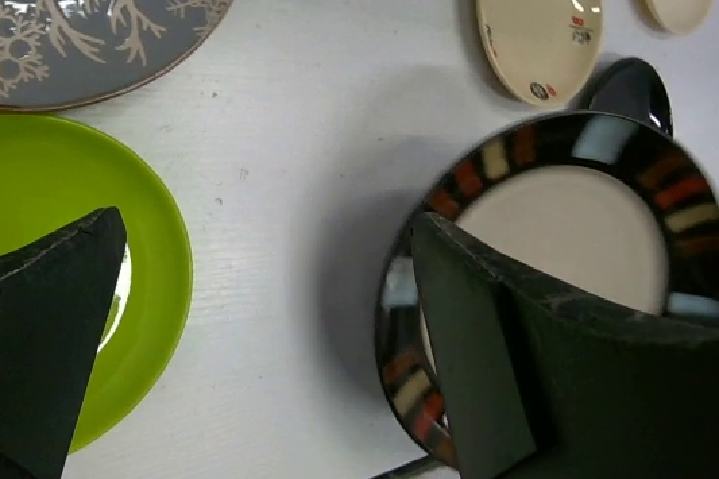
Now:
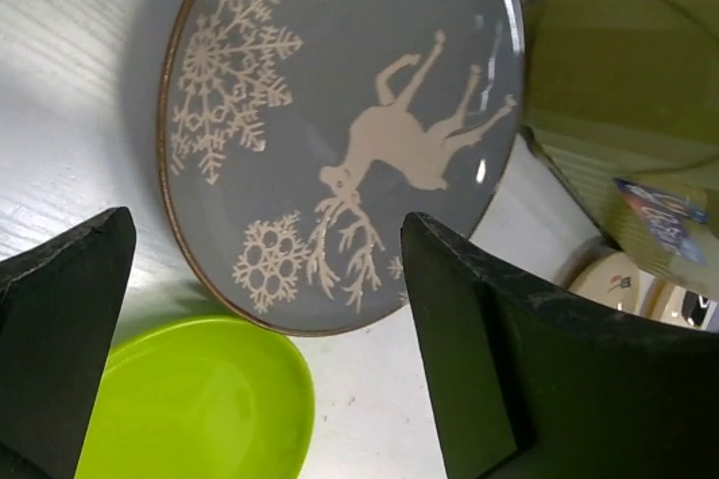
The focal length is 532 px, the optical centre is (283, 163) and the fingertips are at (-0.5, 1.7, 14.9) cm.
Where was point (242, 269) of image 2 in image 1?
out of view
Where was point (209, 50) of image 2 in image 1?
out of view
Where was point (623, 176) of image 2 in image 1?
out of view
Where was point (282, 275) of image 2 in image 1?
[18, 57]
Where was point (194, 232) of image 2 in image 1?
out of view
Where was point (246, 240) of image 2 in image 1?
out of view
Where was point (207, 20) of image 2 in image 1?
out of view
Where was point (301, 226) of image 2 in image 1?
[13, 1]
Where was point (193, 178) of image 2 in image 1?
out of view
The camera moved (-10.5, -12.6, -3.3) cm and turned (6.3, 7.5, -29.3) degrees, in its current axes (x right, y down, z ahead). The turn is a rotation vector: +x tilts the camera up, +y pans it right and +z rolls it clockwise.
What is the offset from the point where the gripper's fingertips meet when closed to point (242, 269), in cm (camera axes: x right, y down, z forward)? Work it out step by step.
Same point in image 1: out of view, so can't triangulate
Estimated depth ≈ 22.2 cm
Right of the camera = (x − centre x) × depth / focal length = (242 − 283) × 22.2 / 532 = -1.7 cm
Down from the camera = (y − centre y) × depth / focal length = (269 − 163) × 22.2 / 532 = 4.4 cm
From the fingertips = (right, down, depth) − fingertips = (-1.7, 4.4, 22.2) − (-0.5, 1.7, 14.9) = (-1.2, 2.7, 7.3) cm
Would the fingertips close on that exact spot? no
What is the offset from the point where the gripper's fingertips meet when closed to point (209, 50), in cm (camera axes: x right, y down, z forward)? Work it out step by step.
Same point in image 1: out of view, so can't triangulate
Estimated depth ≈ 19.6 cm
Right of the camera = (x − centre x) × depth / focal length = (209 − 283) × 19.6 / 532 = -2.7 cm
Down from the camera = (y − centre y) × depth / focal length = (50 − 163) × 19.6 / 532 = -4.2 cm
From the fingertips = (right, down, depth) − fingertips = (-2.7, -4.2, 19.6) − (-0.5, 1.7, 14.9) = (-2.2, -5.9, 4.7) cm
Would the fingertips close on that exact spot? no
